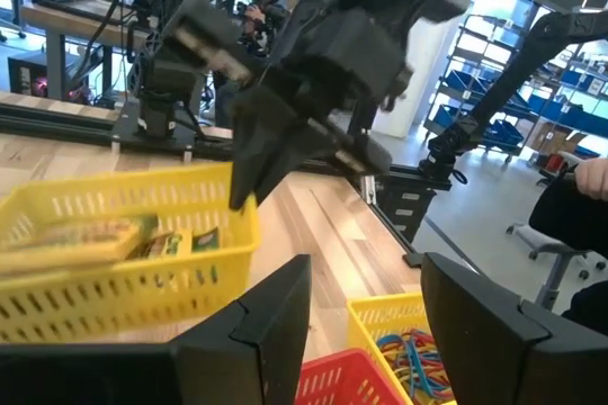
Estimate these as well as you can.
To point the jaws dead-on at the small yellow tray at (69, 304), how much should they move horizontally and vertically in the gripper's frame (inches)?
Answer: Left: 5.6 in, down: 2.0 in.
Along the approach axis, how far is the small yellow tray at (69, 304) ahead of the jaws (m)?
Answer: About 0.054 m.
